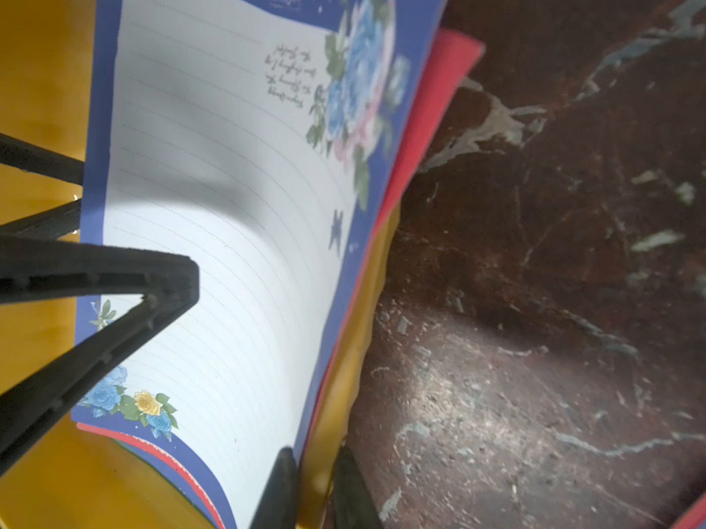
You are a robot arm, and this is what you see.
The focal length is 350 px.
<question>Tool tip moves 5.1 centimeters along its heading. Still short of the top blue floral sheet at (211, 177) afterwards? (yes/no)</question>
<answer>yes</answer>
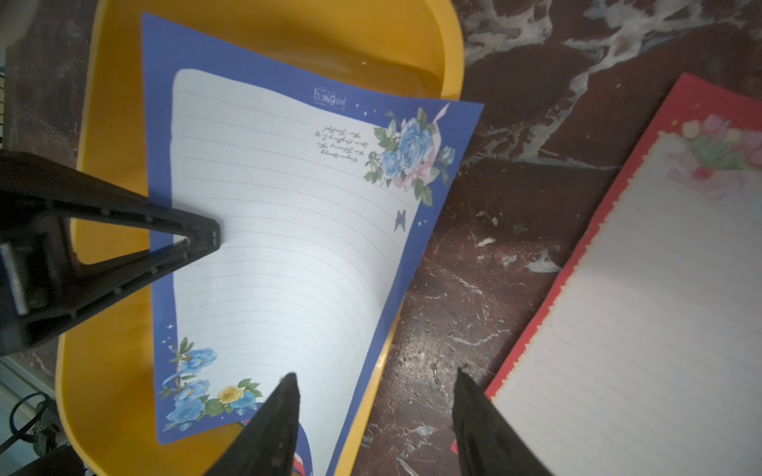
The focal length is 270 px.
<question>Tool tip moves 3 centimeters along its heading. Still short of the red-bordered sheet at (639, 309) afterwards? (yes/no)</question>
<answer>yes</answer>
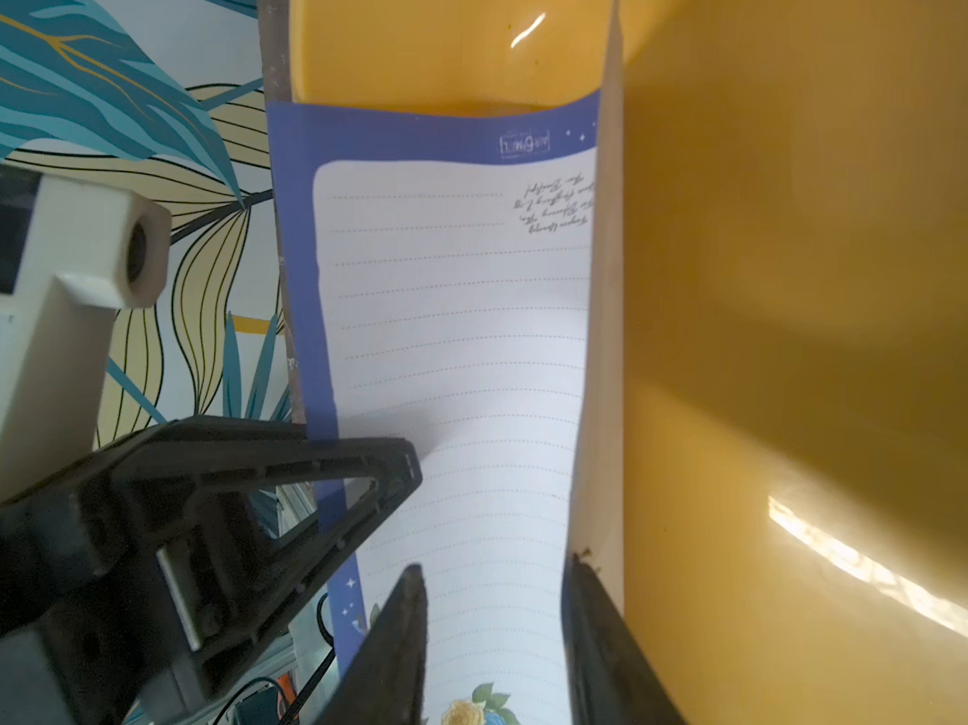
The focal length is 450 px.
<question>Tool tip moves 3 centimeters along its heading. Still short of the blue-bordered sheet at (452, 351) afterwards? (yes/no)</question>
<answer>yes</answer>
